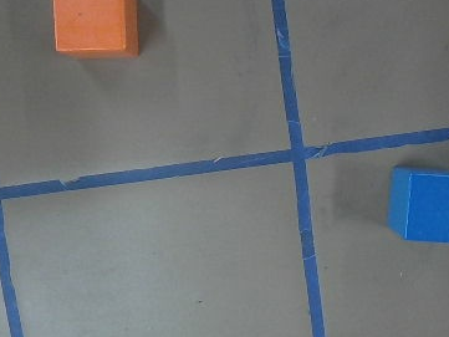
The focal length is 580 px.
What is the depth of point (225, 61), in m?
0.444
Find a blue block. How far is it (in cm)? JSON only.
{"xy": [433, 203], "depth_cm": 40.6}
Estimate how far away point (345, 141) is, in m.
0.451
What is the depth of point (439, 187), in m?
0.405
